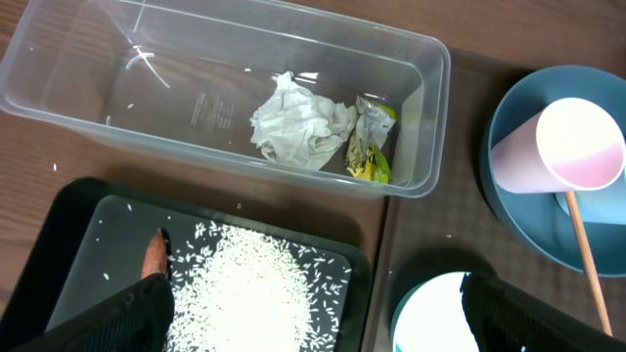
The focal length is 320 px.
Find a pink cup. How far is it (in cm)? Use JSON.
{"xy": [559, 155], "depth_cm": 27.1}
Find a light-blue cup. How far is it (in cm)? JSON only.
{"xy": [601, 203], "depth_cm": 27.6}
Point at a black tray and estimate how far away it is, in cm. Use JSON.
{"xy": [31, 307], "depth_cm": 25.5}
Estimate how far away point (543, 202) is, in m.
0.328
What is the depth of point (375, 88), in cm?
32.9
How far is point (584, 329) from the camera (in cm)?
6.1
